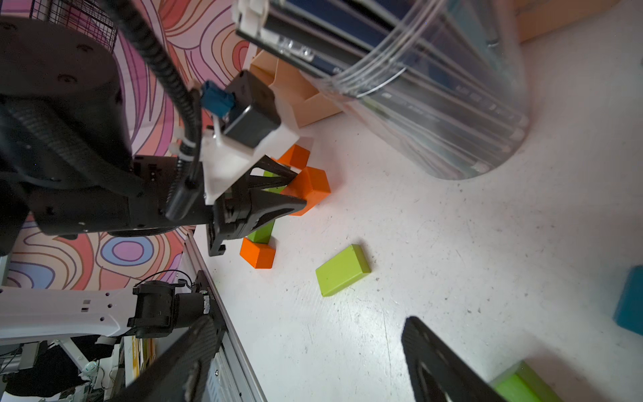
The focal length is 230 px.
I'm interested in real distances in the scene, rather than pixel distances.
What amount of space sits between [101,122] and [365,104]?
0.448ft

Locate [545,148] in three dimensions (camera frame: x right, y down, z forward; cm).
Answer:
(15.8, -3.2, 15.1)

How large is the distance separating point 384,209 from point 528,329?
5.01 inches

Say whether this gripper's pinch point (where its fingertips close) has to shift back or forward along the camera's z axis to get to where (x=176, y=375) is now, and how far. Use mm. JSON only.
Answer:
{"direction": "back", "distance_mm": 25}

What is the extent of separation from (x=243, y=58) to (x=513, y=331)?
78.1 cm

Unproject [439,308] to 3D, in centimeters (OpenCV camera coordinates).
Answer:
(10.3, 8.0, 17.9)

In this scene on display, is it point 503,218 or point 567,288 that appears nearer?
point 567,288

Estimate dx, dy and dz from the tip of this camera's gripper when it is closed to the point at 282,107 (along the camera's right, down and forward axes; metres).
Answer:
(-0.020, -0.110, 0.058)

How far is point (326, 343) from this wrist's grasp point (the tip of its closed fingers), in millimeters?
187

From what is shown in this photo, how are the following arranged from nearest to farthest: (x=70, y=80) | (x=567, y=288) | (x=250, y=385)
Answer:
(x=70, y=80), (x=567, y=288), (x=250, y=385)

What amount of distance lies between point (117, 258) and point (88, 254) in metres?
0.063

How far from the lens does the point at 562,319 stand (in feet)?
0.433

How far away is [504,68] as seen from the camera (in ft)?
0.393

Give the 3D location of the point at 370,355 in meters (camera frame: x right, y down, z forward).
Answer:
(0.057, 0.137, 0.213)

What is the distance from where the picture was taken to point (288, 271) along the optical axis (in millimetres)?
323

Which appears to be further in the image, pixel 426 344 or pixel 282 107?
pixel 282 107

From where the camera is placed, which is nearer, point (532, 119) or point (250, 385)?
point (532, 119)

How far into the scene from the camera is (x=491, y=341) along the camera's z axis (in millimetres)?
153

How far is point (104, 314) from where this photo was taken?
0.353 m

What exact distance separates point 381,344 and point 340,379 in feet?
0.210

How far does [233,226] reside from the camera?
186 millimetres

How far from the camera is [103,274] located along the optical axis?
24.75 inches

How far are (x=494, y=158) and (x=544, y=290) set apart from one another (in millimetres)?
83

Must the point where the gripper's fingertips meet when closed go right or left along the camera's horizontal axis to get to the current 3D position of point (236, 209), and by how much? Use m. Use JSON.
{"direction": "left", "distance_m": 0.063}

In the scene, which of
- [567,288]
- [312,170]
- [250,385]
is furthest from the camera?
[250,385]

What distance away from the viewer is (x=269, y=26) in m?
0.072

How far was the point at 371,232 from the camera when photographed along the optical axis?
237mm
